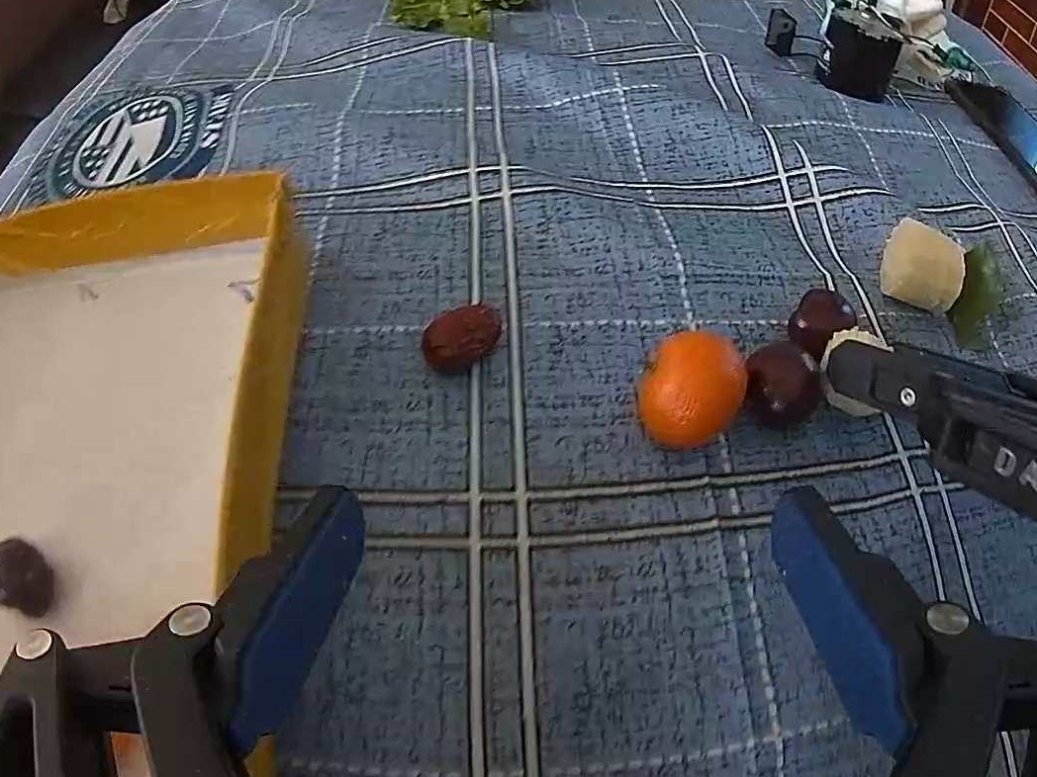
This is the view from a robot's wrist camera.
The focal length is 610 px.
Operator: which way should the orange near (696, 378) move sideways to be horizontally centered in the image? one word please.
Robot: Left.
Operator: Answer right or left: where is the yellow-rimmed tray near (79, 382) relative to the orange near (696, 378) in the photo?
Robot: Left.
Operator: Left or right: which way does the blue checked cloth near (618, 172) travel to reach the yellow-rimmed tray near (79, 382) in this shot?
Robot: Left.
